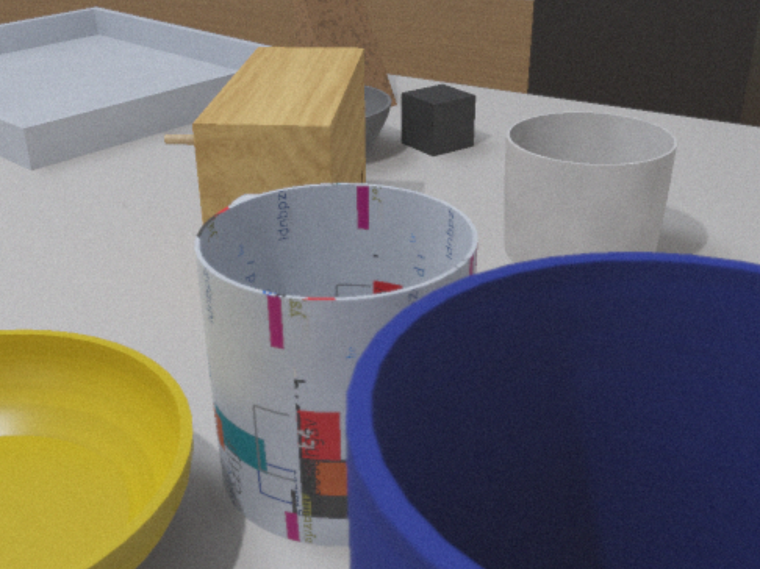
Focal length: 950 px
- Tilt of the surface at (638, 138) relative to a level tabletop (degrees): 89
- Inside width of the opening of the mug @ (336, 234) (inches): 2.8
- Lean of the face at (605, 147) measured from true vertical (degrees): 2
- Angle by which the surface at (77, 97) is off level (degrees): 0
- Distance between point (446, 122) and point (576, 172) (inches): 6.4
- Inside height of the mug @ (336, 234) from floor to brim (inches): 2.8
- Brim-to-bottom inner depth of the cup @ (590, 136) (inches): 1.7
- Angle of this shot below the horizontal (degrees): 27
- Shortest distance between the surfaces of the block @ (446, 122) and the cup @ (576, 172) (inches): 3.9
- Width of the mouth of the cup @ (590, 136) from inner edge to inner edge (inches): 2.6
